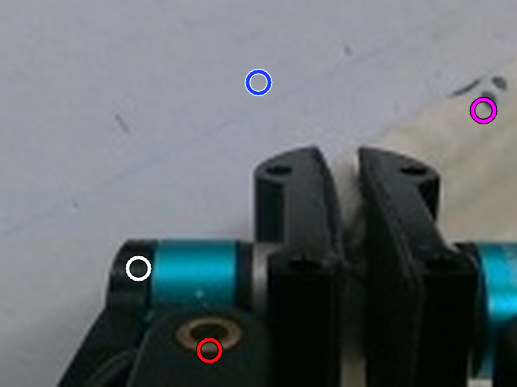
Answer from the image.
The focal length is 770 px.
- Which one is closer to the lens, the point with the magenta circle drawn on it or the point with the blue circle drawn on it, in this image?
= point with the magenta circle drawn on it
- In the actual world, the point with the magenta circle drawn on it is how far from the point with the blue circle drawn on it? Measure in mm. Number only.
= 61
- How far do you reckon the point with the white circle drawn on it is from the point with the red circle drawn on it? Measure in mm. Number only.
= 19
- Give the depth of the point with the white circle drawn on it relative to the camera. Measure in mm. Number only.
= 85
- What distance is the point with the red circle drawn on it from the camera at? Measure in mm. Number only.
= 69
